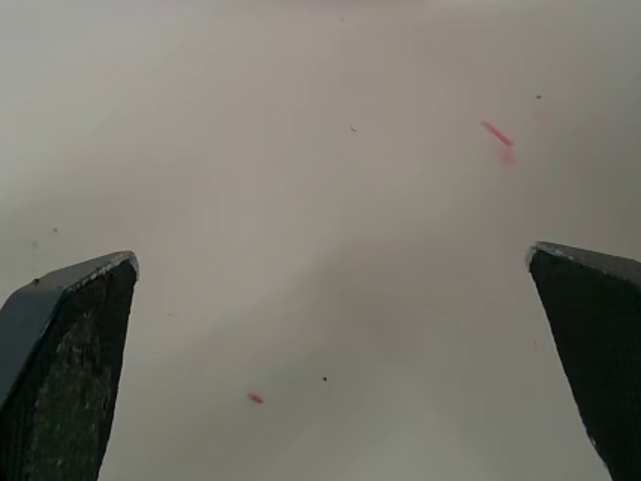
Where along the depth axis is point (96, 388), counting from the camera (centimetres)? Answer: 8.0 cm
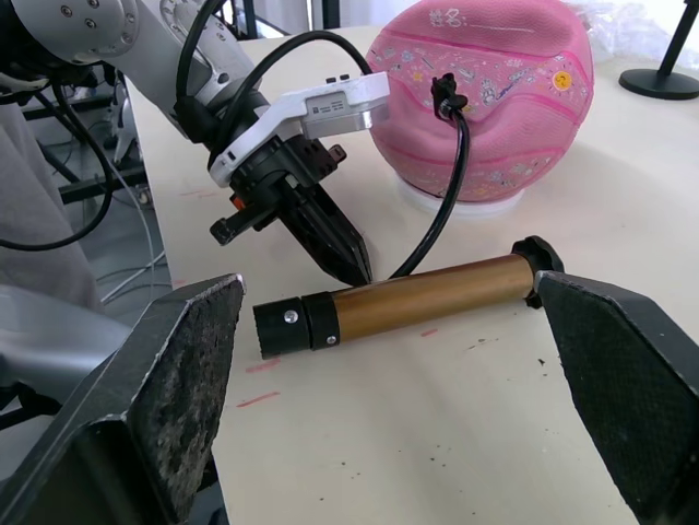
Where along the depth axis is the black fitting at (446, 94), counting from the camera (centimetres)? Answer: 30.8 cm
